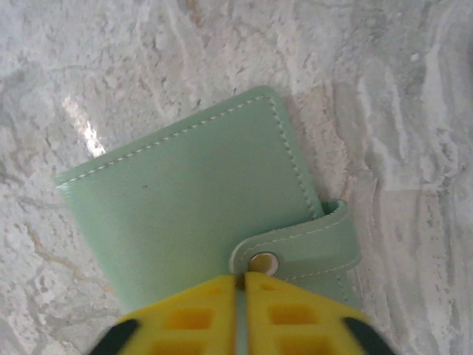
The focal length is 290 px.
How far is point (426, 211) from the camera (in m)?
0.11
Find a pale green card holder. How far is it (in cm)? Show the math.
Pixel: (174, 210)
Edges: (110, 282), (315, 191)
Size in pixels = sqrt((315 - 110)**2 + (282 - 191)**2) = 224 px
Physical size ~ 8.4 cm
Depth = focal length * physical size / size in pixels = 290 * 8.4 / 224 = 10.9 cm
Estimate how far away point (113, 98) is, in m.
0.10
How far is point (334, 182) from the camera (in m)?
0.10
